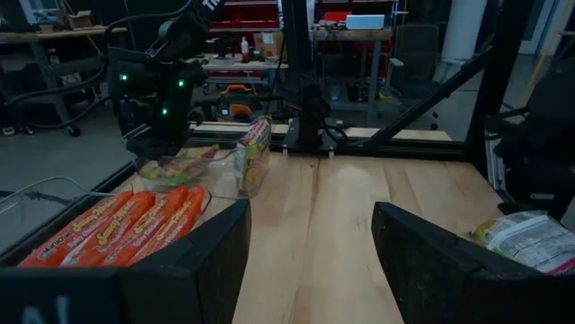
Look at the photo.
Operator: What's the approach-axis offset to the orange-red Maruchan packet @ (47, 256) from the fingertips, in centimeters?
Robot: 12.2cm.
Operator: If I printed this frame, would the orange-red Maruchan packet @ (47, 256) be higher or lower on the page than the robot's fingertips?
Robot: Lower.
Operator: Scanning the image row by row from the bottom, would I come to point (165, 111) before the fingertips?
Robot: No.
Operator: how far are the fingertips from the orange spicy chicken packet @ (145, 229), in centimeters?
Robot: 24.6cm.
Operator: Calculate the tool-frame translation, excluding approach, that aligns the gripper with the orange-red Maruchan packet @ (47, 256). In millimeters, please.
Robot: Left: 233mm, down: 114mm.
